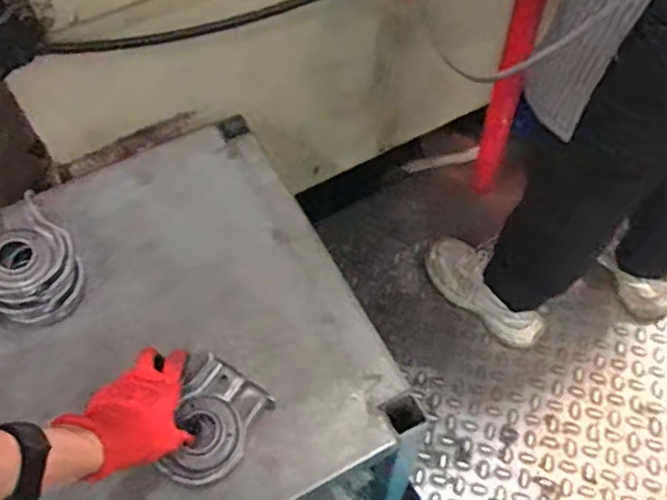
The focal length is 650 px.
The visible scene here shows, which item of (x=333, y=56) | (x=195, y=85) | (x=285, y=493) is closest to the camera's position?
(x=285, y=493)

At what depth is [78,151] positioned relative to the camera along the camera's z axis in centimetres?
92.2

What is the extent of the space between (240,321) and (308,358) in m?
0.096

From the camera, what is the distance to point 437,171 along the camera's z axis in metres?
1.366

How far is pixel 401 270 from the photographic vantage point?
128.8 cm

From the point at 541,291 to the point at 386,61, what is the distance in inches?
18.29

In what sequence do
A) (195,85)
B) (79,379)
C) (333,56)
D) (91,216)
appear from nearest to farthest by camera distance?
(79,379) → (91,216) → (195,85) → (333,56)

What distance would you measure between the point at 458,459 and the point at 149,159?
0.705 meters

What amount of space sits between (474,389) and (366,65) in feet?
1.974

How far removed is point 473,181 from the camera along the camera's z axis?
1274 millimetres

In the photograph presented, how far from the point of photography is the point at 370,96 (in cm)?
114.0

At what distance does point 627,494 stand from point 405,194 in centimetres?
69.4

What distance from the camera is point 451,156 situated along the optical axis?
1.352m

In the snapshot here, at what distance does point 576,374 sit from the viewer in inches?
46.07

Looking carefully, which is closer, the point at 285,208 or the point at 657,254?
the point at 285,208

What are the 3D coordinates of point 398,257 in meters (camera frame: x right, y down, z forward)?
(0.133, 0.015, 1.315)

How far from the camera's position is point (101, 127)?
91.0 cm

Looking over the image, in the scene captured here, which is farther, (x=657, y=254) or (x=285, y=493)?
(x=657, y=254)

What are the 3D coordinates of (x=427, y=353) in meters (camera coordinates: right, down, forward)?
(0.174, 0.192, 1.199)

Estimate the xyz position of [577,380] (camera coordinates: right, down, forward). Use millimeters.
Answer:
(440, 236, 1165)

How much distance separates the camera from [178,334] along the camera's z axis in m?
0.762

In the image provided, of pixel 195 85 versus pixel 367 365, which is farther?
pixel 195 85

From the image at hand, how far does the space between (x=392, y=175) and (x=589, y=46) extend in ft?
2.385
